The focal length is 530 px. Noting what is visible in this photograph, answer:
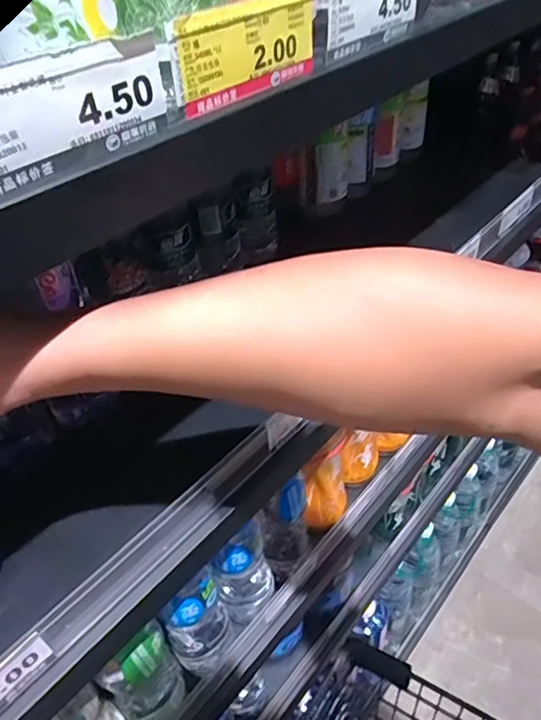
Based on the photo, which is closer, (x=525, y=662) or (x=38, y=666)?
(x=38, y=666)

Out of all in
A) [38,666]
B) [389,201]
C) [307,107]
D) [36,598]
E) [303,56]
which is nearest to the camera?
[303,56]

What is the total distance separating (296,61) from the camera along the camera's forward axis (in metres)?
0.275

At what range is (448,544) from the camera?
1.250m

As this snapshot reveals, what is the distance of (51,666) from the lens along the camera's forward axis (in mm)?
329

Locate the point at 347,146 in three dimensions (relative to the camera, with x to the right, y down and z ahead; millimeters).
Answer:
(102, -285, 703)

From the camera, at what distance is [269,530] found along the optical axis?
0.587 m

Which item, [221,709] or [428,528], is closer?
[221,709]

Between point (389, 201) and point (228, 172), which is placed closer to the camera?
point (228, 172)

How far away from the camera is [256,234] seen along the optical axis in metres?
0.645

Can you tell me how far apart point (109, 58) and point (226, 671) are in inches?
22.63

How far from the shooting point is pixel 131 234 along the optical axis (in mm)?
500

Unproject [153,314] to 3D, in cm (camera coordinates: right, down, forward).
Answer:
(-5.3, -2.1, 23.9)

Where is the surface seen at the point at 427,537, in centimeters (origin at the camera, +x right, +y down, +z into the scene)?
(31.1, 35.3, 106.5)

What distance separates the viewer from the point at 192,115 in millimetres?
241

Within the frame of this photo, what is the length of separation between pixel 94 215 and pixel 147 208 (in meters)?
0.056

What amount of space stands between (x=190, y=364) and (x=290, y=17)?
0.587 feet

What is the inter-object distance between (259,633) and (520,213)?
1.988ft

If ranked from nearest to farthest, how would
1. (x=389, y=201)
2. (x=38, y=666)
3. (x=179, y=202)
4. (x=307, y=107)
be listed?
(x=38, y=666), (x=179, y=202), (x=307, y=107), (x=389, y=201)

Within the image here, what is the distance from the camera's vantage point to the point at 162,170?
0.512 metres

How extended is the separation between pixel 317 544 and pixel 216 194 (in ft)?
1.398

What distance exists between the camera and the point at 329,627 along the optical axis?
0.877 m

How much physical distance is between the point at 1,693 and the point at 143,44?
348mm
